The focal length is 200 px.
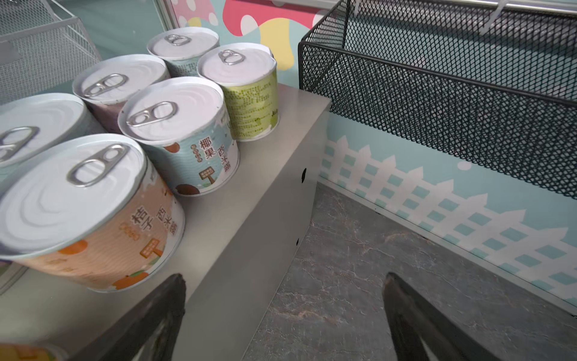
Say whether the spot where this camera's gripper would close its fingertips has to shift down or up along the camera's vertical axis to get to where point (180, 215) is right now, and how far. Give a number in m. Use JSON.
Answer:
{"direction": "up", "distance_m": 0.019}

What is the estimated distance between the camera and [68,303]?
0.424 ft

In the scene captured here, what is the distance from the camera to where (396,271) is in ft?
1.525

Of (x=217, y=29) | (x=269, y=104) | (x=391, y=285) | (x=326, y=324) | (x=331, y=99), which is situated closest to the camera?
(x=391, y=285)

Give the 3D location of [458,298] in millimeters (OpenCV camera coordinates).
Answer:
(374, 252, 431)

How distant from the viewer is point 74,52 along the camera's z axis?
1.175 feet

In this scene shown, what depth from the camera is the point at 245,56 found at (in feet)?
0.648

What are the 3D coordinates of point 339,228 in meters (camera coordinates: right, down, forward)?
(0.145, 0.138, 0.528)

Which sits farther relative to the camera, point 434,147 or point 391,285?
point 434,147

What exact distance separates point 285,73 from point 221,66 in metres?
0.346

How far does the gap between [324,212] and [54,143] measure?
0.514 meters

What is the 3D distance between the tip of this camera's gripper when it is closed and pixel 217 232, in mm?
80

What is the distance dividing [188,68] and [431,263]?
598 mm

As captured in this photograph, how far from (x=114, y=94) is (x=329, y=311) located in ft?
1.570

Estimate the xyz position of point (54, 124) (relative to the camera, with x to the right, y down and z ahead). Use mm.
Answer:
(-160, -31, 140)

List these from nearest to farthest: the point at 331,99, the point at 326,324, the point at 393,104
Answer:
the point at 393,104
the point at 331,99
the point at 326,324

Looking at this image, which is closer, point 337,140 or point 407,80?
point 407,80

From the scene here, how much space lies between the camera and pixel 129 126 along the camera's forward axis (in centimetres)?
14.2

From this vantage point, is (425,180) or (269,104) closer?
(269,104)

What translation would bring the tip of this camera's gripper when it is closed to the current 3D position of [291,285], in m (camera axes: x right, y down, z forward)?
(0.018, 0.184, 0.356)

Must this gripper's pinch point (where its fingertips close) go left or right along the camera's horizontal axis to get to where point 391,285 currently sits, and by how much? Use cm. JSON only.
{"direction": "right", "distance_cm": 4.8}

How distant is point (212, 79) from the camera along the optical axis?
0.175 metres

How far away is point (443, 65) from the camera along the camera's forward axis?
0.982 ft

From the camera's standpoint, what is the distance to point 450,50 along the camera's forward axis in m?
0.283

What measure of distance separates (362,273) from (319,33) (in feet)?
1.490

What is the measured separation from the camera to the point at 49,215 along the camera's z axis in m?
0.099

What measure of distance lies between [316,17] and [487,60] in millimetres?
277
